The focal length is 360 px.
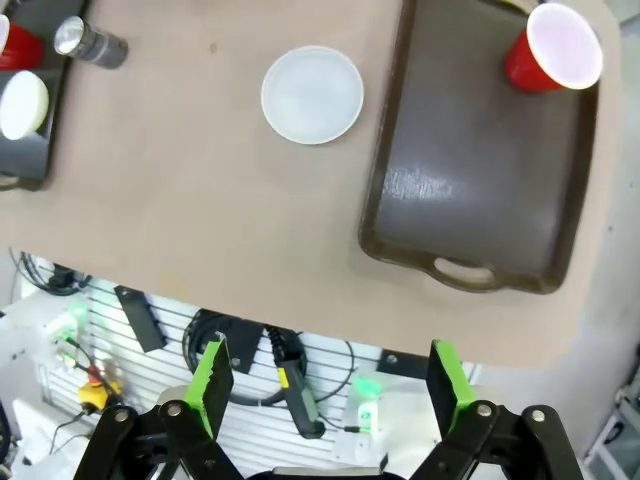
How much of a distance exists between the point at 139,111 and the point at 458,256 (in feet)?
1.554

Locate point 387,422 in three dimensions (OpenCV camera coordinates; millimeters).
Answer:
(114, 319, 605)

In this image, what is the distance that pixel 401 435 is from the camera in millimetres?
576

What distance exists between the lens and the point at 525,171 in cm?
41.0

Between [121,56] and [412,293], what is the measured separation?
1.721 feet

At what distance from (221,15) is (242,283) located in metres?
0.367

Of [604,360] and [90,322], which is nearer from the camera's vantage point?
[90,322]

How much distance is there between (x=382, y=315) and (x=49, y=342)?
27.33 inches

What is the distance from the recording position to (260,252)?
465 mm

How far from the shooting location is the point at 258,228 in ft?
1.503

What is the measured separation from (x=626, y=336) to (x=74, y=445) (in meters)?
2.357

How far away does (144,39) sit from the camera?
0.416 meters

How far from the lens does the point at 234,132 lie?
435 mm

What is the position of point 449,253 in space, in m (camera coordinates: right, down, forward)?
(0.158, 0.007, 0.441)

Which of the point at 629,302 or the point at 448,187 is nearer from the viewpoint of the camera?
the point at 448,187

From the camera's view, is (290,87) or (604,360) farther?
(604,360)

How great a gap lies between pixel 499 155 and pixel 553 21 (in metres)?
0.184

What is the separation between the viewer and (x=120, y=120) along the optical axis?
443 millimetres

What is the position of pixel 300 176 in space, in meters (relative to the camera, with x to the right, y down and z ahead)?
(-0.030, -0.088, 0.440)

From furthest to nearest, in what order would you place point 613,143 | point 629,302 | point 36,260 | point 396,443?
1. point 629,302
2. point 36,260
3. point 396,443
4. point 613,143

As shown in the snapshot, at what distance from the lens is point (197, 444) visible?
7.9 cm

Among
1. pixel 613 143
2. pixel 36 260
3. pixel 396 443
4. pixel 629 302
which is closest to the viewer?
pixel 613 143

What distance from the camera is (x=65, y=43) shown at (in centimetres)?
30.8
